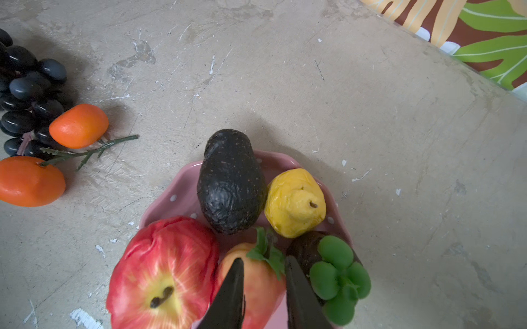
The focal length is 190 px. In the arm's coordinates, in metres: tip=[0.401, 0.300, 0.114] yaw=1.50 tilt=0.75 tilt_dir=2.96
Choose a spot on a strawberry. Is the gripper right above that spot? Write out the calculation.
Strawberry: at (257, 281)
Going straight down, the gripper lands at: (255, 256)
Error right in the picture ≈ 0.000 m
Error up in the picture ≈ -0.013 m
Picture right, in the arm's axes = (cos(yaw), sin(yaw)) = (cos(1.50), sin(1.50)) = (0.071, 0.997)
Picture up, in the arm's axes = (-sin(yaw), cos(yaw)) = (-0.997, 0.071)
Move = error right · picture right + error up · picture up = 0.000 · (0.071, 0.997) + (-0.013) · (-0.997, 0.071) = (0.013, -0.001) m
Target = tip + move = (0.401, 0.300) + (0.013, -0.001) = (0.414, 0.299) m
Distance to move = √(0.013² + (-0.001)²) = 0.013 m
Lined up (within 0.02 m)? 0.013 < 0.02, so yes
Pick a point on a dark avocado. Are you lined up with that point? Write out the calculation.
Dark avocado: at (230, 182)
Going straight down, the gripper lands at: (255, 256)
Error right in the picture ≈ -0.018 m
Error up in the picture ≈ 0.047 m
Picture right, in the arm's axes = (cos(yaw), sin(yaw)) = (cos(1.50), sin(1.50)) = (0.071, 0.997)
Picture up, in the arm's axes = (-sin(yaw), cos(yaw)) = (-0.997, 0.071)
Move = error right · picture right + error up · picture up = -0.018 · (0.071, 0.997) + 0.047 · (-0.997, 0.071) = (-0.048, -0.015) m
Target = tip + move = (0.401, 0.300) + (-0.048, -0.015) = (0.353, 0.285) m
Distance to move = √((-0.048)² + (-0.015)²) = 0.050 m
Lined up (within 0.02 m)? 0.050 ≥ 0.02, so no
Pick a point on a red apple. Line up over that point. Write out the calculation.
Red apple: at (162, 273)
Going straight down, the gripper lands at: (255, 256)
Error right in the picture ≈ -0.055 m
Error up in the picture ≈ -0.005 m
Picture right, in the arm's axes = (cos(yaw), sin(yaw)) = (cos(1.50), sin(1.50)) = (0.071, 0.997)
Picture up, in the arm's axes = (-sin(yaw), cos(yaw)) = (-0.997, 0.071)
Move = error right · picture right + error up · picture up = -0.055 · (0.071, 0.997) + (-0.005) · (-0.997, 0.071) = (0.001, -0.055) m
Target = tip + move = (0.401, 0.300) + (0.001, -0.055) = (0.402, 0.245) m
Distance to move = √(0.001² + (-0.055)²) = 0.055 m
Lined up to begin with (within 0.02 m)? 0.055 ≥ 0.02, so no
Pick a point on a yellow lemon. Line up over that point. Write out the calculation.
Yellow lemon: at (295, 203)
Going straight down, the gripper lands at: (255, 256)
Error right in the picture ≈ 0.029 m
Error up in the picture ≈ 0.033 m
Picture right, in the arm's axes = (cos(yaw), sin(yaw)) = (cos(1.50), sin(1.50)) = (0.071, 0.997)
Picture up, in the arm's axes = (-sin(yaw), cos(yaw)) = (-0.997, 0.071)
Move = error right · picture right + error up · picture up = 0.029 · (0.071, 0.997) + 0.033 · (-0.997, 0.071) = (-0.031, 0.031) m
Target = tip + move = (0.401, 0.300) + (-0.031, 0.031) = (0.370, 0.331) m
Distance to move = √((-0.031)² + 0.031²) = 0.044 m
Lined up to begin with (within 0.02 m)? 0.044 ≥ 0.02, so no
